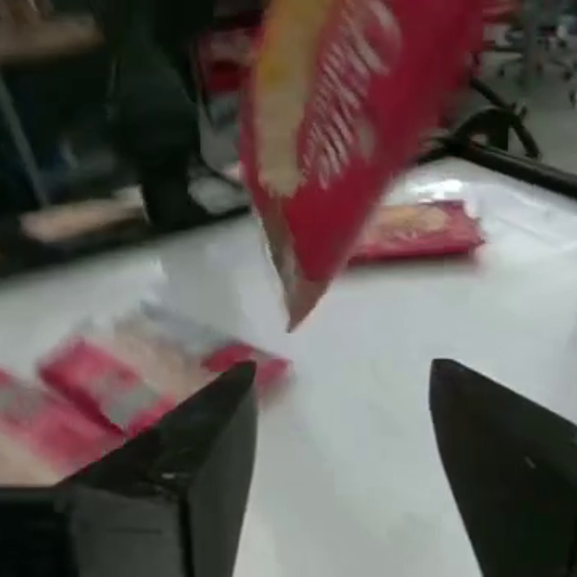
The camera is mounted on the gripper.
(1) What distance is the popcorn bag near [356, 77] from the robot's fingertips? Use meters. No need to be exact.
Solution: 0.09 m
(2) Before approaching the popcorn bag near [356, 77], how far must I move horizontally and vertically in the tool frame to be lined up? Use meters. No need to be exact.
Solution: 0.01 m right and 0.06 m up
